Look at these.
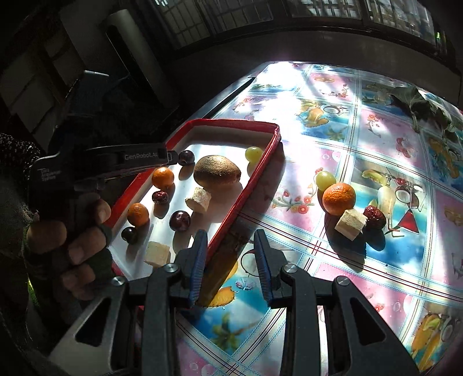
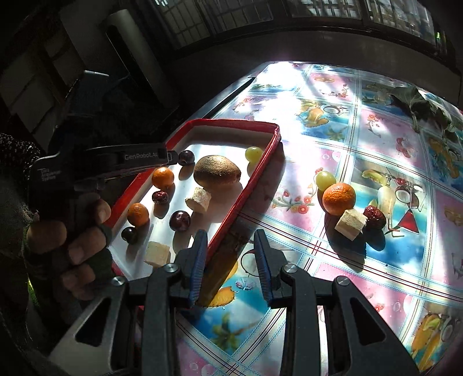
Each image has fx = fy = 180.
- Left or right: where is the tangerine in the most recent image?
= right
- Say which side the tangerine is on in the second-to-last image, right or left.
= right
